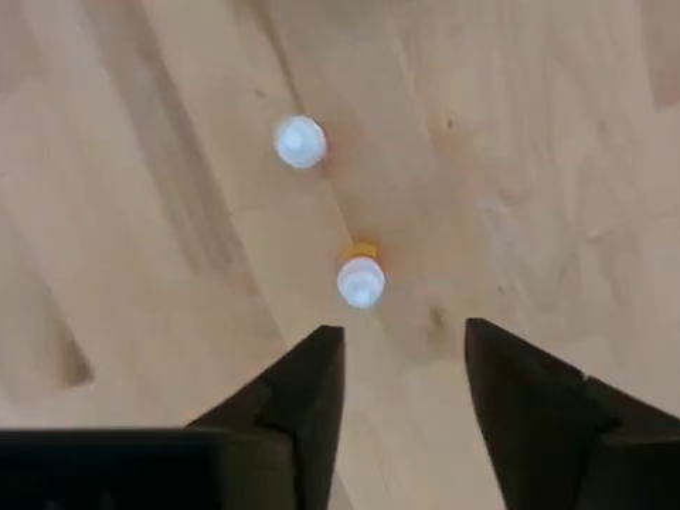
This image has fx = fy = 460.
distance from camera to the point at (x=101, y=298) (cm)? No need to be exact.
21 cm
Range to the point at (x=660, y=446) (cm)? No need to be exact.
5 cm
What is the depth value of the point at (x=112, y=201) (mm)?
203 mm
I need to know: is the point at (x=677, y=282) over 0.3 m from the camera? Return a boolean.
False
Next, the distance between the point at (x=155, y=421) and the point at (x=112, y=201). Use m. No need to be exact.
0.11 m
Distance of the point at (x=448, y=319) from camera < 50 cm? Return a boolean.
True
